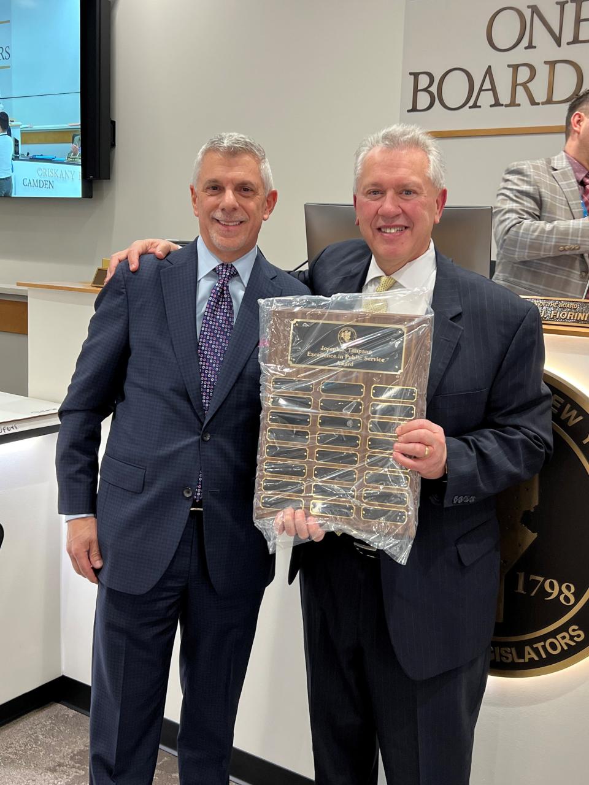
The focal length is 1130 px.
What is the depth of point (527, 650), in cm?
255.0
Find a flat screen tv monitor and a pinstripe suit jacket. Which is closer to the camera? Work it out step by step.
Flat screen tv monitor: pixel (446, 235), depth ≈ 278.5 cm
Pinstripe suit jacket: pixel (478, 457), depth ≈ 215.7 cm
Depths: 215.7 < 278.5
Closer: pinstripe suit jacket
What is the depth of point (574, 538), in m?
2.484
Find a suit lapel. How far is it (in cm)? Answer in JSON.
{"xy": [184, 317], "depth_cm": 233.9}
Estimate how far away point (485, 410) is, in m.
2.242
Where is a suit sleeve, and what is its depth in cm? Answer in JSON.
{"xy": [91, 397], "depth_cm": 240.0}
